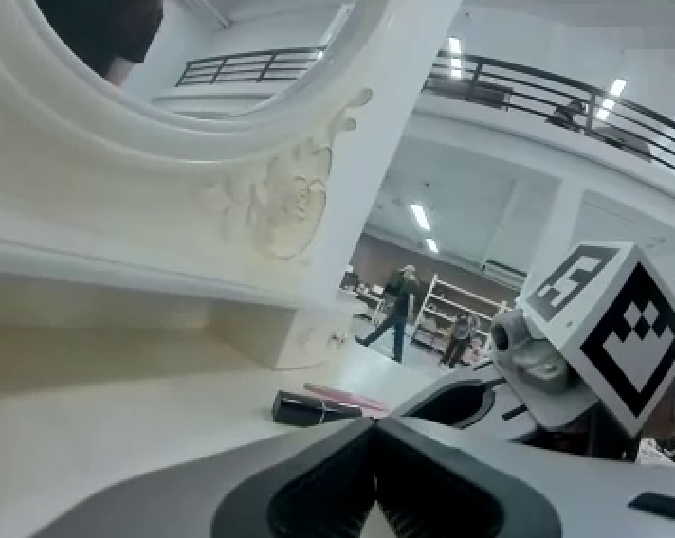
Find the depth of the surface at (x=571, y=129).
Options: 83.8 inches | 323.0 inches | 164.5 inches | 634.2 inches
83.8 inches
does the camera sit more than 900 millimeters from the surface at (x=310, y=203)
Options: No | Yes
No
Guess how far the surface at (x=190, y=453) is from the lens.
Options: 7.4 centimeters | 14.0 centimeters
14.0 centimeters
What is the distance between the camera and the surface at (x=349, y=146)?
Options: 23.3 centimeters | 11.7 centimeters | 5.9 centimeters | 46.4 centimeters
46.4 centimeters
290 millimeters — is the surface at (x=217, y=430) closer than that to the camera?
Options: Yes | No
Yes
